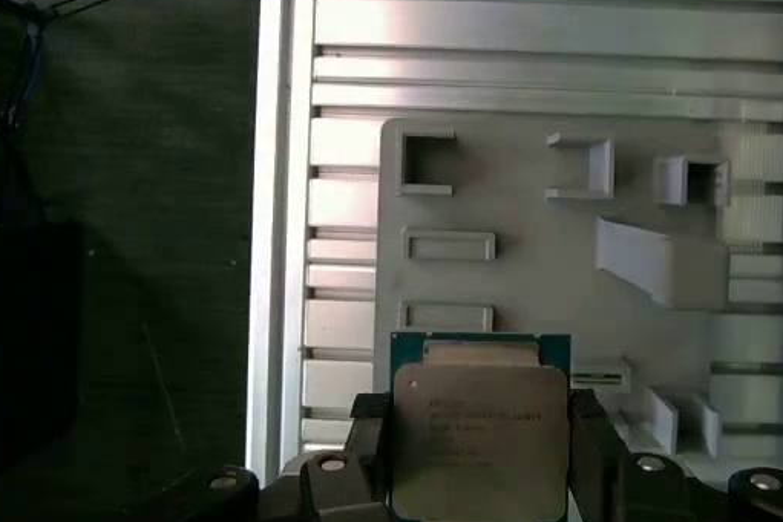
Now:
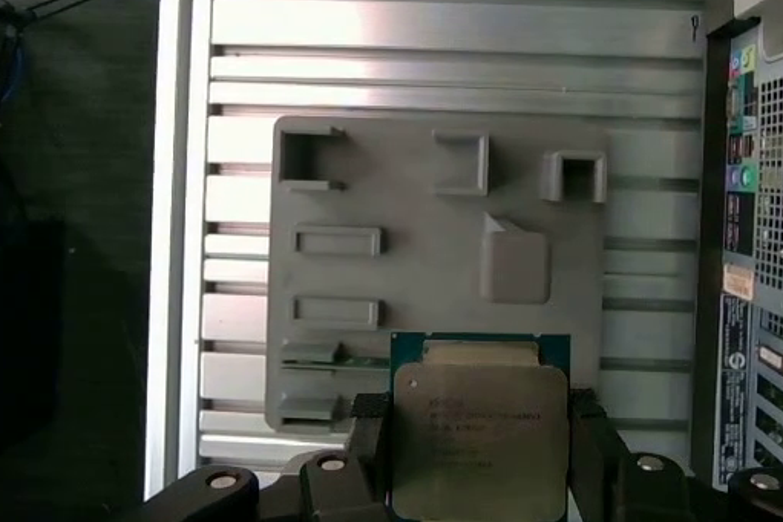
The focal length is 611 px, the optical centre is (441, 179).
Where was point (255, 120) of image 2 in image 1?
[358, 122]
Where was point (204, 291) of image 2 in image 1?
[306, 297]
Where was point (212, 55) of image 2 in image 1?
[314, 56]
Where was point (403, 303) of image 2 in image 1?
[512, 309]
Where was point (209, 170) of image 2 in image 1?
[311, 173]
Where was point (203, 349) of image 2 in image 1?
[305, 356]
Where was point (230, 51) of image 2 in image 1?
[330, 51]
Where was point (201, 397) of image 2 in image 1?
[303, 405]
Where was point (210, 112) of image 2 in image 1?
[312, 114]
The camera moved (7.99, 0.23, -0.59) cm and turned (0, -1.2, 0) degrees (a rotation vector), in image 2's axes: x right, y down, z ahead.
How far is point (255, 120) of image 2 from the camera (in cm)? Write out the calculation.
Same point in image 1: (358, 122)
Lens distortion: small
Without the rotation = (358, 122) rotated by (0, 1.2, 0) degrees = (371, 122)
Disparity in x = 371 − 255 = 116 px
Pixels from centre = 371 − 441 = -70 px
Depth = (focal length × move right − pixels from centre × move ahead) ÷ disparity = (611 × 7.99 − (-70) × (-0.59)) ÷ 116 = (4881.89 − 41.3) ÷ 116 = 4840.59 ÷ 116 = 41.7 cm
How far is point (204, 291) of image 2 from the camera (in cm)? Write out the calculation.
Same point in image 1: (306, 297)
Lens distortion: small
Without the rotation = (306, 297) rotated by (0, 1.2, 0) degrees = (319, 296)
Disparity in x = 319 − 204 = 115 px
Pixels from centre = 319 − 441 = -122 px
Depth = (focal length × move right − pixels from centre × move ahead) ÷ disparity = (611 × 7.99 − (-122) × (-0.59)) ÷ 115 = (4881.89 − 71.98) ÷ 115 = 4809.91 ÷ 115 = 41.8 cm
